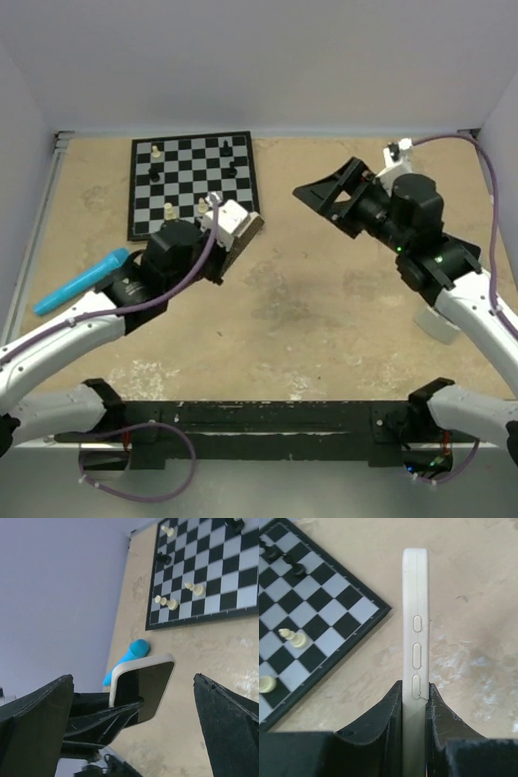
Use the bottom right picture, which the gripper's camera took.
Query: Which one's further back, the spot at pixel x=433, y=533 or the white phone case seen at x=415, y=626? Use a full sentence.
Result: Of the spot at pixel x=433, y=533 and the white phone case seen at x=415, y=626, the more distant from the viewpoint is the spot at pixel x=433, y=533.
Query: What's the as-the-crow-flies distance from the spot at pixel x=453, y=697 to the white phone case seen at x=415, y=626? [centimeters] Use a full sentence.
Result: The direct distance between the spot at pixel x=453, y=697 and the white phone case seen at x=415, y=626 works out to 25.4cm.
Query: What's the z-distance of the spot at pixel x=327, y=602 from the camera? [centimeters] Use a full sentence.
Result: The spot at pixel x=327, y=602 sits 39.9cm from the camera.
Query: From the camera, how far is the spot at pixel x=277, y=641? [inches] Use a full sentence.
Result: The camera is separated from the spot at pixel x=277, y=641 by 15.6in.
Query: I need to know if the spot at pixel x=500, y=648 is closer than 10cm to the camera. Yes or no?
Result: no
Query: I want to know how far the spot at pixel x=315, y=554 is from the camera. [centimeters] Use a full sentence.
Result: The spot at pixel x=315, y=554 has a depth from the camera of 43.8cm.
